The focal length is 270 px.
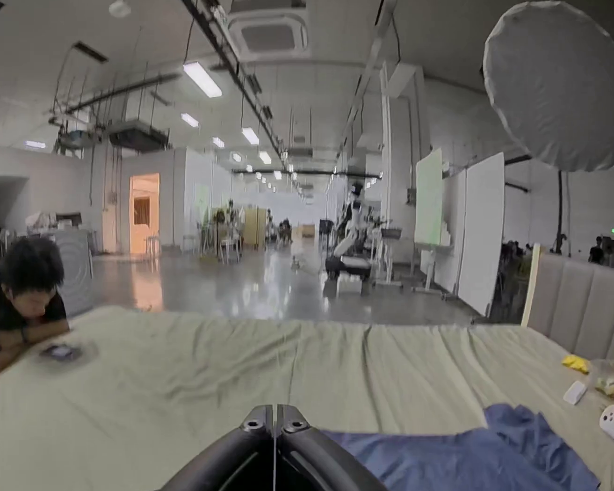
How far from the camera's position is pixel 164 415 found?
36.9 centimetres

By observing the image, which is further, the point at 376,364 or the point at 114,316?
the point at 114,316

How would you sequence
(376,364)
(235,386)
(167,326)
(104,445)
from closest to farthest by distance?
(104,445), (235,386), (376,364), (167,326)

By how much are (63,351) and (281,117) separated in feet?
26.596

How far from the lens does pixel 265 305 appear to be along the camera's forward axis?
2841mm

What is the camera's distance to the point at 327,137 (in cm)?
778.3

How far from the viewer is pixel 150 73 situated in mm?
4362

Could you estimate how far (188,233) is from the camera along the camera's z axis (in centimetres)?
658.6

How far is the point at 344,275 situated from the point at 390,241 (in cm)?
108.2

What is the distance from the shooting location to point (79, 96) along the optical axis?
4407 mm

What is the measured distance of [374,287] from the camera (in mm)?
3844

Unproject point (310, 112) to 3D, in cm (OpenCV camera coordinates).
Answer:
(19.4, -391.8, 730.6)

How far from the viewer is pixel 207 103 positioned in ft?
20.795

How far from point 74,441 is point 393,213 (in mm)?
6040

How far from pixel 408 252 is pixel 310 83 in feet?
16.083

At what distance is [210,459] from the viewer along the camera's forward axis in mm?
56

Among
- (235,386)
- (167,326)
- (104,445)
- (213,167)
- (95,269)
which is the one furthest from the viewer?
(213,167)

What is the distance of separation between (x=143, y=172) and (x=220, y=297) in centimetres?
559.4

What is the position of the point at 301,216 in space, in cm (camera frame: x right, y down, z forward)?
(-14.2, -77.9, 718.3)

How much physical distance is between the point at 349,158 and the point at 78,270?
22.658 ft

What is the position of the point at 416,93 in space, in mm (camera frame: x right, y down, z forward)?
(2720, -3789, 5634)

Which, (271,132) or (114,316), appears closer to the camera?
(114,316)

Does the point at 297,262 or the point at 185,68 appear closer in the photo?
the point at 185,68
